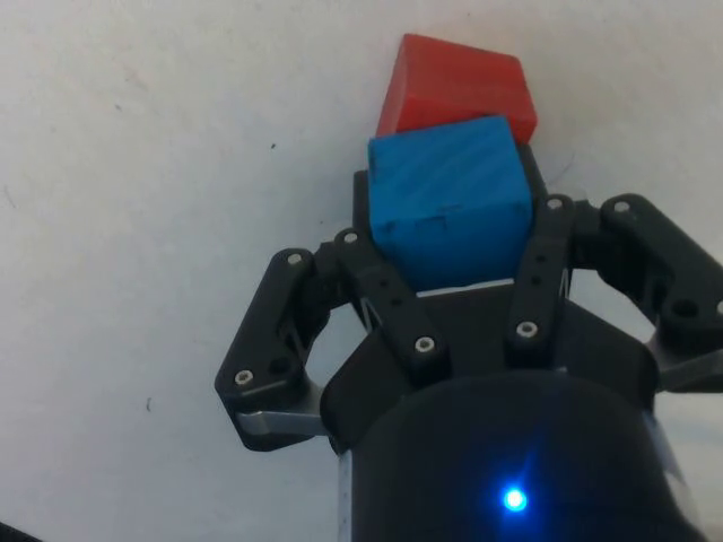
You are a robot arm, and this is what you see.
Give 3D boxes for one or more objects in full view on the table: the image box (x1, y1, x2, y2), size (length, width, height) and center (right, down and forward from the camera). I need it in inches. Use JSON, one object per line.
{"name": "red block", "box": [377, 34, 537, 143], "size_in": [2.3, 1.1, 2.0], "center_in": [1.3, -2.8, 10.3]}

